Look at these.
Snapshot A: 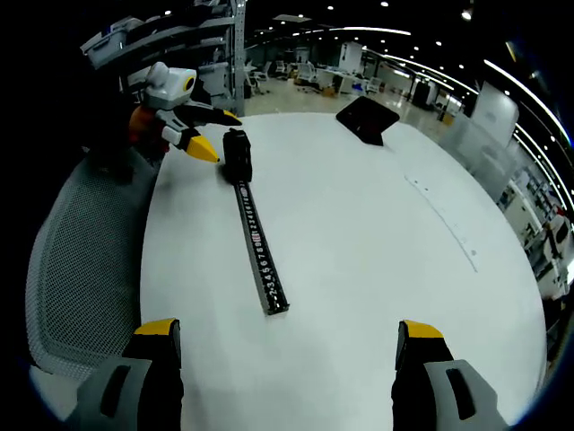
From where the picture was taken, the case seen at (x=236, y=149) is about 30 cm away.
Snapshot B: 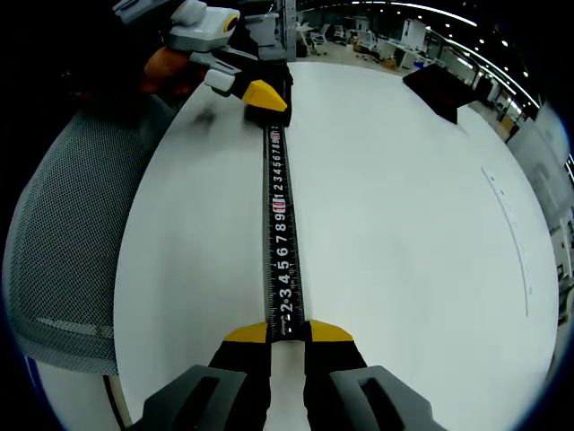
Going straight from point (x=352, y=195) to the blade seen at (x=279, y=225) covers 8 cm.
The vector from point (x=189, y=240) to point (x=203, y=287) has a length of 5 cm.
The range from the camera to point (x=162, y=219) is 16 cm.
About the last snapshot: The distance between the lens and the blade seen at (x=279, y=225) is 14 cm.
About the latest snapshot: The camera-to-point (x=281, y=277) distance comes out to 12 cm.
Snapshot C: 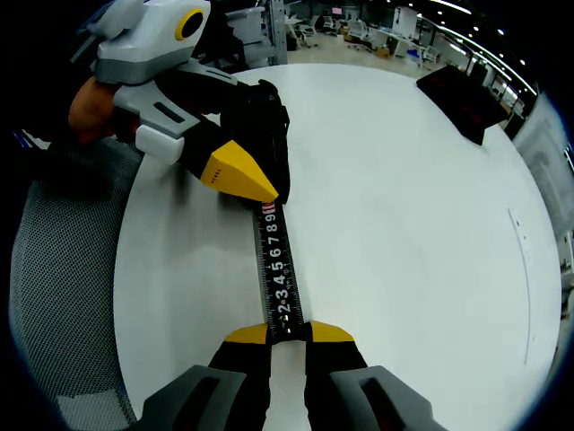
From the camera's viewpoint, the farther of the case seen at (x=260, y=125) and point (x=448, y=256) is point (x=448, y=256).
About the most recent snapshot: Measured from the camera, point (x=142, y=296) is 13 cm away.
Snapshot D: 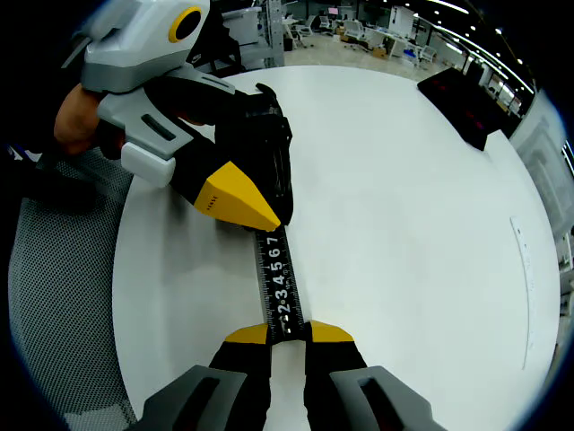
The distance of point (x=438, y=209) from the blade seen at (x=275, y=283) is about 18 cm.
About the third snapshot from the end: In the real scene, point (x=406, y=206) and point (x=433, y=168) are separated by 10 cm, point to point.
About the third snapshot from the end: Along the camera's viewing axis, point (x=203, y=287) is 14 cm out.
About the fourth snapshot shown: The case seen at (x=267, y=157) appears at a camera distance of 11 cm.
